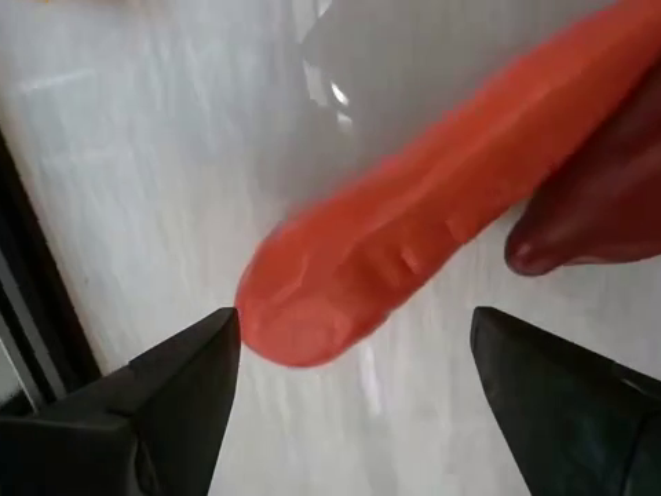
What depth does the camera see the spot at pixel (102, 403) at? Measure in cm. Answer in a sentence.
The spot at pixel (102, 403) sits 6.1 centimetres from the camera.

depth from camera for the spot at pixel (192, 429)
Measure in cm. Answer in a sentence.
The camera is separated from the spot at pixel (192, 429) by 7.6 centimetres.

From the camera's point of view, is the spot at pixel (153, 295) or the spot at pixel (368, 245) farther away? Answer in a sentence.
Seen from the camera, of the spot at pixel (368, 245) and the spot at pixel (153, 295) the further one is the spot at pixel (153, 295).

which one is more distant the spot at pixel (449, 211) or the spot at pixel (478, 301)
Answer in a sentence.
Comparing how far the spot at pixel (449, 211) and the spot at pixel (478, 301) are from the camera, the farther is the spot at pixel (478, 301).

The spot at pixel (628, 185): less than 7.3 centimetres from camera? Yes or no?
No

